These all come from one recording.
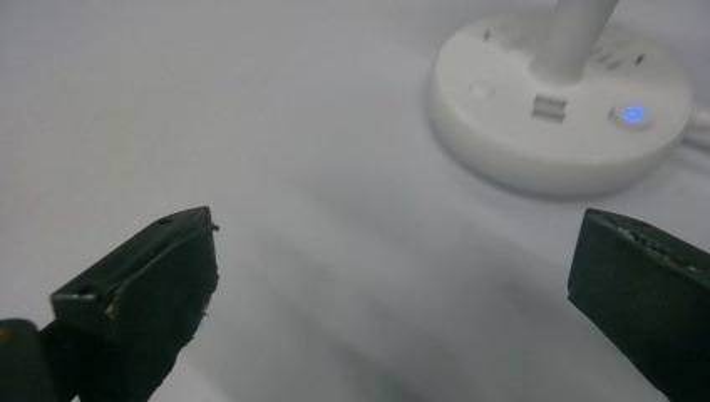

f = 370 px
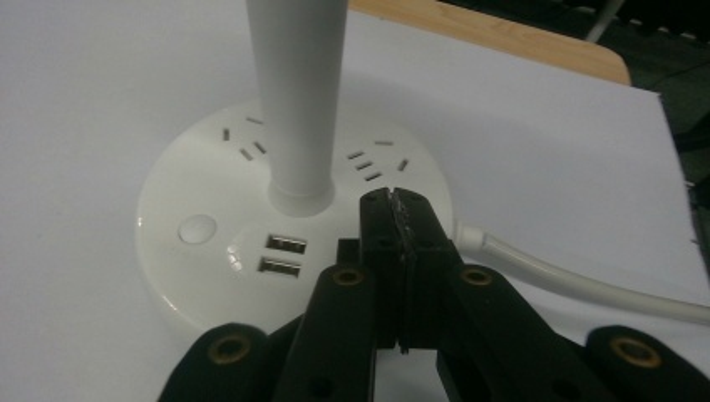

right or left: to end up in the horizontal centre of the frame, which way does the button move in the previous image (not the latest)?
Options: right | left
left
